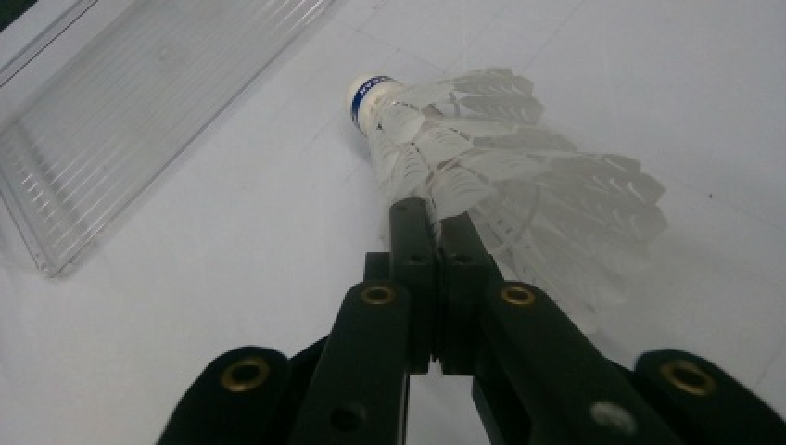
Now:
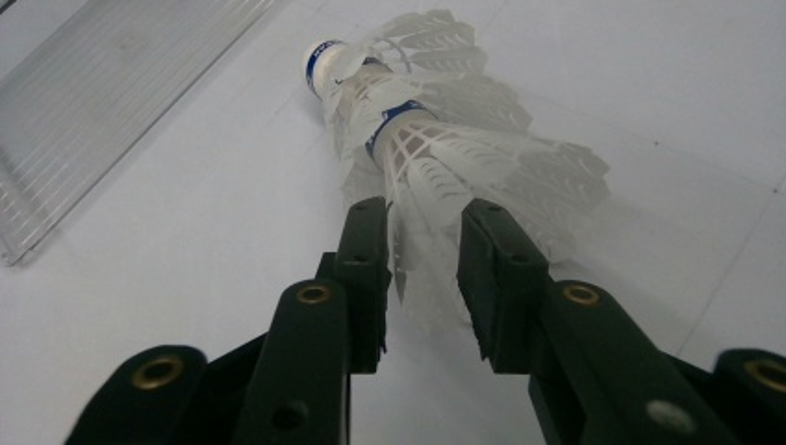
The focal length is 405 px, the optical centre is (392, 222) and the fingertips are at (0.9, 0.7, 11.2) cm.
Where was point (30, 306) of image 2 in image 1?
[68, 319]
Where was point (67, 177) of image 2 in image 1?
[106, 189]
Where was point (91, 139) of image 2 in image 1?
[130, 153]
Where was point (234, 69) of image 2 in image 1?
[272, 88]
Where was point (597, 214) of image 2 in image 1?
[653, 252]
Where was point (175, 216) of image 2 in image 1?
[212, 236]
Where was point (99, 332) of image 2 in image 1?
[135, 351]
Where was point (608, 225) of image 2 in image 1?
[666, 267]
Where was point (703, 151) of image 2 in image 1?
[761, 207]
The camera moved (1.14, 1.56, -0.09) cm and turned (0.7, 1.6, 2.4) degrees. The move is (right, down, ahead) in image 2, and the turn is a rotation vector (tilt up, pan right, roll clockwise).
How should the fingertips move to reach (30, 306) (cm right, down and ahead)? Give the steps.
Same point in image 1: (68, 319)
Lens distortion: small
Corrected for the turn = (68, 319) rotated by (-0.7, -1.6, -2.4) degrees = (53, 341)
Disparity in y = 341 - 306 = 35 px
Pixels from centre = 341 - 222 = 119 px
Depth = (focal length · move down - pixels from centre · move ahead) / disparity = (405 · 1.56 - 119 · (-0.09)) / 35 = (631.8 - (-10.71)) / 35 = 642.51 / 35 = 18.4 cm
Right of the camera ≈ -16.6 cm
Down from the camera ≈ 3.9 cm
Offset = (right, down, depth) - fingertips = (-16.6, 3.9, 18.4) - (0.9, 0.7, 11.2) = (-17.5, 3.2, 7.2) cm
Would closing now pinch that exact spot? no
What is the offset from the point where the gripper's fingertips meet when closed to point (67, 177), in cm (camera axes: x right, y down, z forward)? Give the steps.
Same point in image 1: (106, 189)
Lens distortion: small
Corrected for the turn = (106, 189) rotated by (-0.7, -1.6, -2.4) degrees = (88, 206)
Disparity in y = 206 - 177 = 29 px
Pixels from centre = 206 - 222 = -16 px
Depth = (focal length · move down - pixels from centre · move ahead) / disparity = (405 · 1.56 - (-16) · (-0.09)) / 29 = (631.8 - 1.44) / 29 = 630.36 / 29 = 21.7 cm
Right of the camera ≈ -17.6 cm
Down from the camera ≈ -2.5 cm
Offset = (right, down, depth) - fingertips = (-17.6, -2.5, 21.7) - (0.9, 0.7, 11.2) = (-18.5, -3.2, 10.5) cm
Would closing now pinch that exact spot? no
